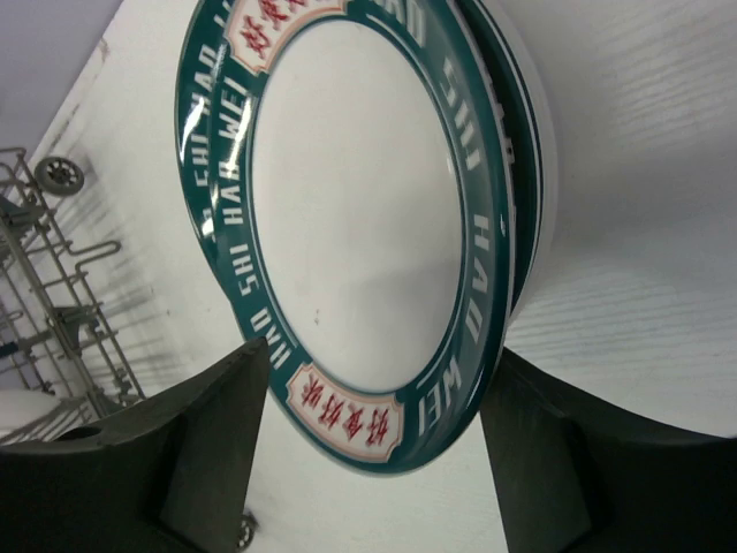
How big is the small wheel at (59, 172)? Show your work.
True span ≈ 3.4 cm
Edge pixels: (59, 157), (59, 196)
Span in pixels = 196 − 157 = 39 px
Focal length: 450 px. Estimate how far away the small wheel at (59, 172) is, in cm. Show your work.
Depth = focal length × true span / span in pixels = 450 × 3.4 / 39 = 39.2 cm
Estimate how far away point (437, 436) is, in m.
0.136
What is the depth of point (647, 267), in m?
0.169
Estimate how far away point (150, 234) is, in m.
0.385
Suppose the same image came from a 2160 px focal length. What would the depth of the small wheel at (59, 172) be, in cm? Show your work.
Depth = focal length × true span / span in pixels = 2160 × 3.4 / 39 = 188.3 cm
